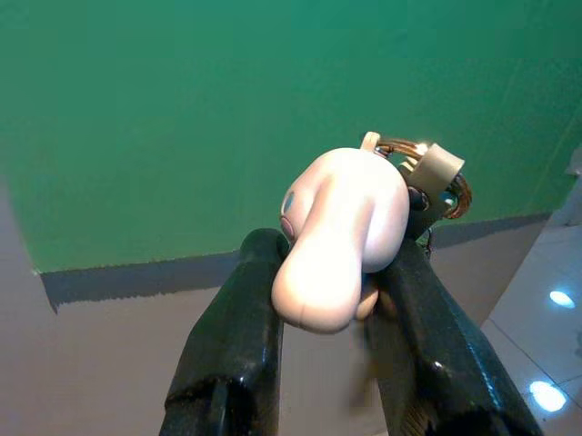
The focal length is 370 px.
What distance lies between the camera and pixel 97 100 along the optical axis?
0.23 meters

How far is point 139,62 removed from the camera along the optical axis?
0.23m

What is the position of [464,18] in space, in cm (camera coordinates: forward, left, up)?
(28.7, -13.3, 15.6)

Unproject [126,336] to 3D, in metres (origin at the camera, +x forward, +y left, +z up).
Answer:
(0.372, 0.167, -0.120)

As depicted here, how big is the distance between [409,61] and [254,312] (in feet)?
0.92

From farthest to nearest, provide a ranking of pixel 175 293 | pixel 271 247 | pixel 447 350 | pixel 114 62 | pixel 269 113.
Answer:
pixel 175 293 > pixel 269 113 > pixel 114 62 > pixel 271 247 > pixel 447 350

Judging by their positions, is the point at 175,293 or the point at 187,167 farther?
the point at 175,293

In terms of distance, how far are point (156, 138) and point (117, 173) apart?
38mm

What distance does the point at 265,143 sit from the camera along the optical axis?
28.7 cm

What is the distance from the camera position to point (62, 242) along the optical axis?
27.7cm

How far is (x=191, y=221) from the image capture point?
0.30 metres

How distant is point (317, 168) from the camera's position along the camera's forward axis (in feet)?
0.26

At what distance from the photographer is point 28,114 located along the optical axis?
0.22m

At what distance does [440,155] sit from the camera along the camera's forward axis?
79 mm

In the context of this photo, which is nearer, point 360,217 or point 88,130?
point 360,217

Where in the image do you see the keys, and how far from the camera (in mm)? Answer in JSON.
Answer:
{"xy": [341, 232], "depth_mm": 68}

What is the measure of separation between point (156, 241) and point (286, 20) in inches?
7.63

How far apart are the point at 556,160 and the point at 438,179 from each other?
459 millimetres
